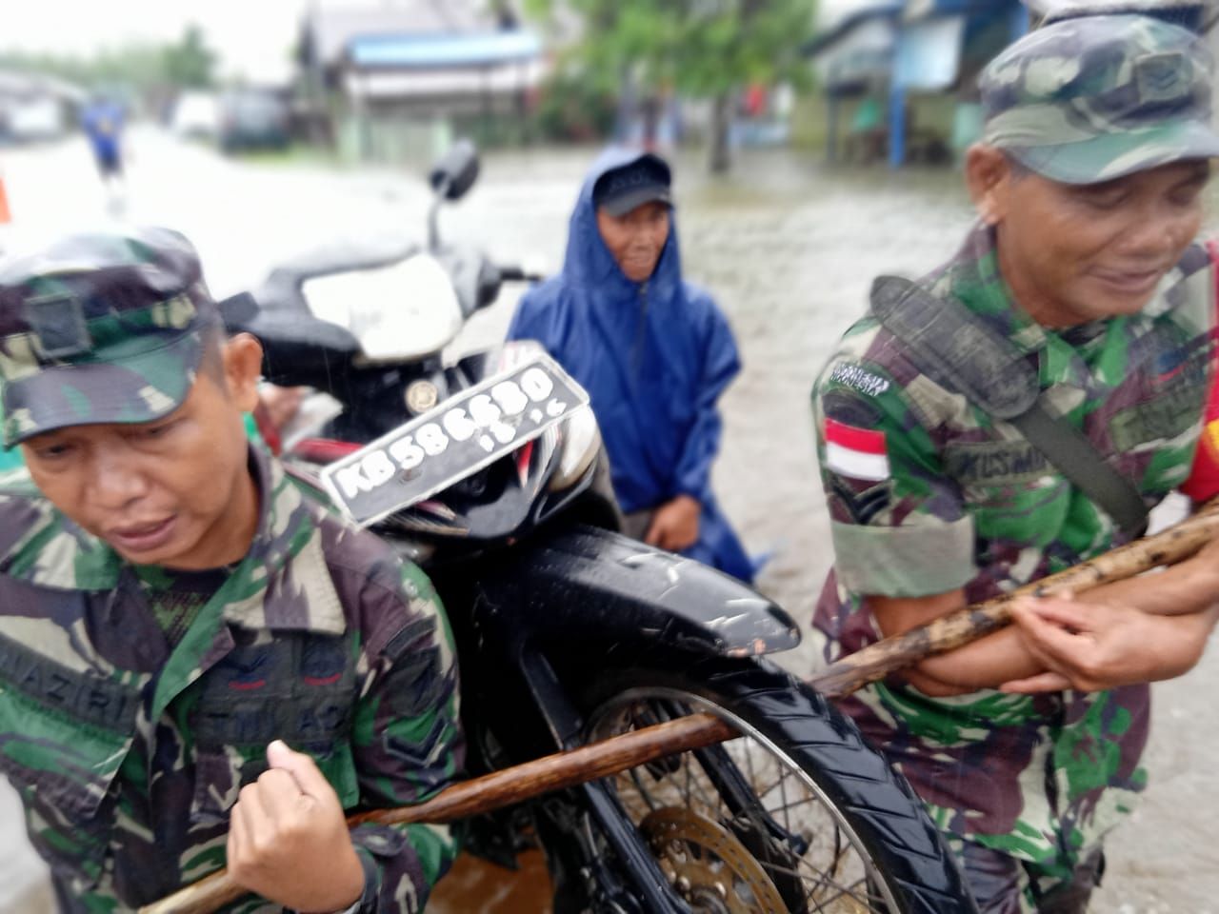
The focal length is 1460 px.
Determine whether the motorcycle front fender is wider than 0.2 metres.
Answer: No
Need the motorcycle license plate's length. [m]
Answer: 0.28 metres
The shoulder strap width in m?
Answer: 0.06 metres
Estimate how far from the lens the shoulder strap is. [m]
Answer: 1.34 metres
